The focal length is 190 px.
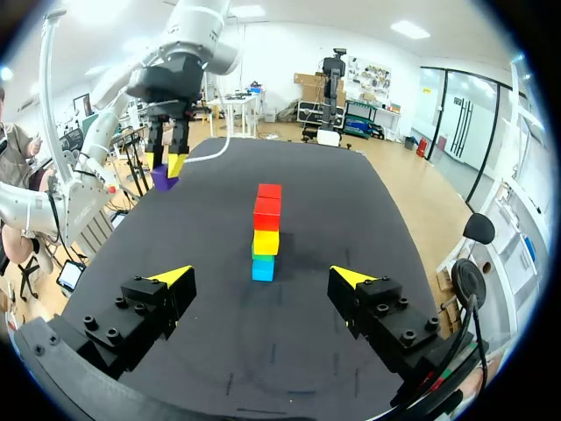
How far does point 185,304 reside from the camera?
84 mm

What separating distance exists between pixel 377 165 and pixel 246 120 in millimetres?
2019

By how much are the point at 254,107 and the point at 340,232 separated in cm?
309.3

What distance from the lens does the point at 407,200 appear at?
1666 mm

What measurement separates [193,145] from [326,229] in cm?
279.8

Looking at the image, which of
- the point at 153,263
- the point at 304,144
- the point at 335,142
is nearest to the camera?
the point at 153,263

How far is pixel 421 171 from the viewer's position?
7.673 ft

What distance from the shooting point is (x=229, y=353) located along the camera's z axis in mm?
174

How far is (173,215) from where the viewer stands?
37.0 centimetres

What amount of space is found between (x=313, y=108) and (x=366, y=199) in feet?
10.916

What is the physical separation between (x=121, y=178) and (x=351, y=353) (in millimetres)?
2772

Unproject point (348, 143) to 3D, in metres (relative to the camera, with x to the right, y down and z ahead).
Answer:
(1.400, -1.081, 2.939)

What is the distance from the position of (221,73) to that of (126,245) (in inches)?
15.05

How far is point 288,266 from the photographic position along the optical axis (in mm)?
289

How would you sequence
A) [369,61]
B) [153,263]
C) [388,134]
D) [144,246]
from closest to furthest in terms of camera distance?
[153,263], [144,246], [369,61], [388,134]

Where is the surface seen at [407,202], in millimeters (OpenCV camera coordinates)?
(1528, -27, 1639)

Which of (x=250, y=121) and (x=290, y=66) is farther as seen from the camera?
(x=290, y=66)

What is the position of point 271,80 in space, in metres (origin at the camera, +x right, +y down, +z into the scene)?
(0.048, -2.608, 3.260)

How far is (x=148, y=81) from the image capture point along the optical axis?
0.470 ft

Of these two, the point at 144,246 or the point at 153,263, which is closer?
the point at 153,263

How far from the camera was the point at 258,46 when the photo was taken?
2.796 m

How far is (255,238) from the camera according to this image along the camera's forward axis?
228mm
